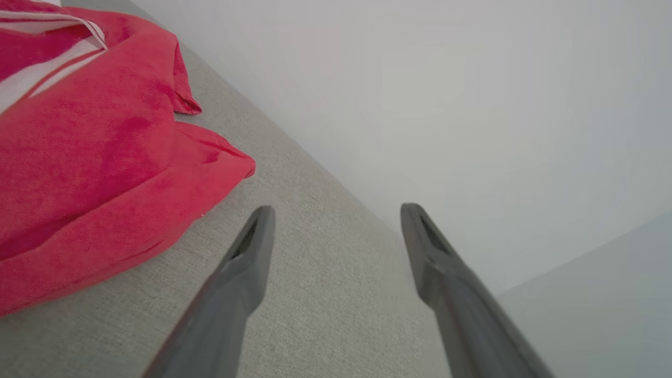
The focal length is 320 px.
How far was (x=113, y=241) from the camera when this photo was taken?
0.546 ft

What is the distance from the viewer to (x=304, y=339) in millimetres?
244

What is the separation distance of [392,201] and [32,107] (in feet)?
1.867

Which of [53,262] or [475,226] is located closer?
[53,262]

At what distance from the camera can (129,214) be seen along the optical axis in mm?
178

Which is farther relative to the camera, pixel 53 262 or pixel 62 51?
pixel 62 51

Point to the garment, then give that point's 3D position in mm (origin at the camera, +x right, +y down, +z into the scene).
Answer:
(58,168), at (-139, -10, 155)

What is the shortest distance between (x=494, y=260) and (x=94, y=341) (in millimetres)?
775

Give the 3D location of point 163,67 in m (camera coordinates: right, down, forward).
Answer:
(-0.132, -0.093, 0.235)

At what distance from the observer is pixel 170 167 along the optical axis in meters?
0.215

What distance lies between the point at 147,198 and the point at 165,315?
0.069 m

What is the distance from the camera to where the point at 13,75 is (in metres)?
0.176

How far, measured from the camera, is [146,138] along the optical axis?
208 millimetres

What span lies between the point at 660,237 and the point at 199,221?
0.951m

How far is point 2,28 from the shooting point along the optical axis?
0.173m

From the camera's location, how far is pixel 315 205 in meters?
0.364

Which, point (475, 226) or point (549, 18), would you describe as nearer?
point (549, 18)

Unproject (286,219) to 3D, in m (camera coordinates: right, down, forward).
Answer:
(-0.048, 0.030, 0.308)
